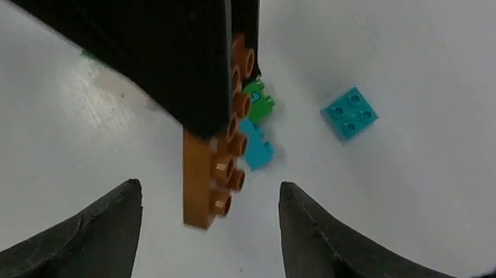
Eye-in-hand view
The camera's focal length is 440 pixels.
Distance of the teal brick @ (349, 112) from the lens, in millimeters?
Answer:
It's 347 millimeters away.
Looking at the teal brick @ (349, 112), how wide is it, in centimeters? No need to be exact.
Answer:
The teal brick @ (349, 112): about 4 centimeters.
